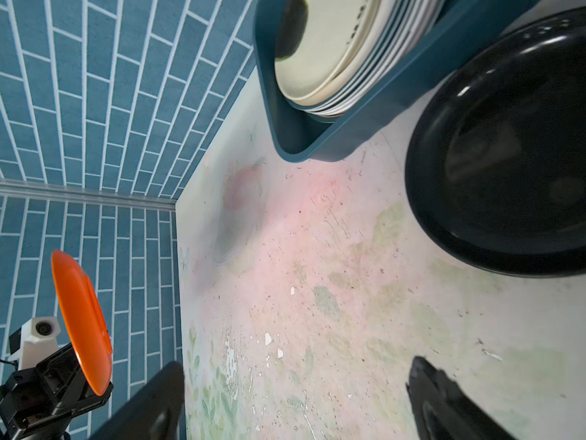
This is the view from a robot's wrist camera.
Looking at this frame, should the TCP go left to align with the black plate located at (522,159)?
no

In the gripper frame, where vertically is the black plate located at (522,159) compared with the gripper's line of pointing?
up by 5 cm

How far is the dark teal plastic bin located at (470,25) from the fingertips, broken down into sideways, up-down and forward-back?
right by 11 cm, up by 13 cm and forward by 13 cm

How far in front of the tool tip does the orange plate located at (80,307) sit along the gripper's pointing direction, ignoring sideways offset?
11 cm

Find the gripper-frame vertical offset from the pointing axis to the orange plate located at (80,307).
down by 7 cm

